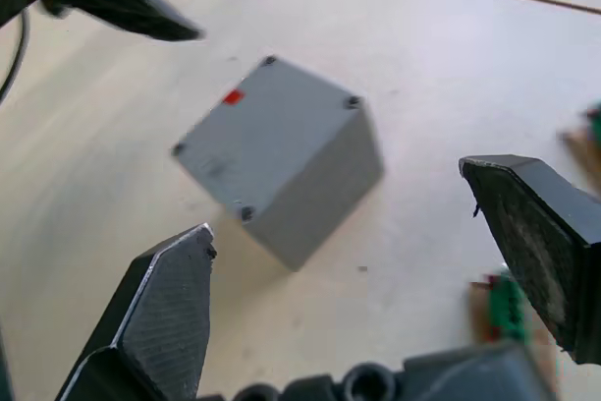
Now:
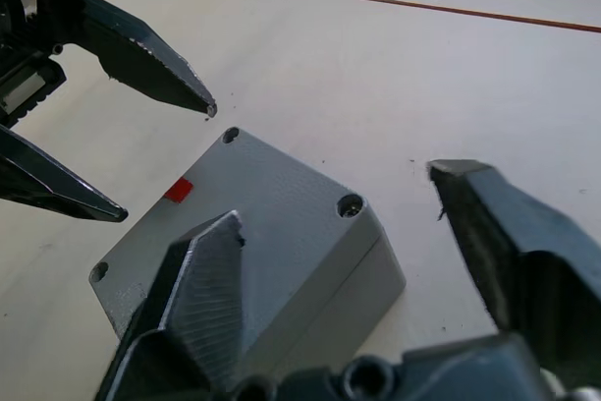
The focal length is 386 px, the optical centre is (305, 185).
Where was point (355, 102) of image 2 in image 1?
[349, 45]
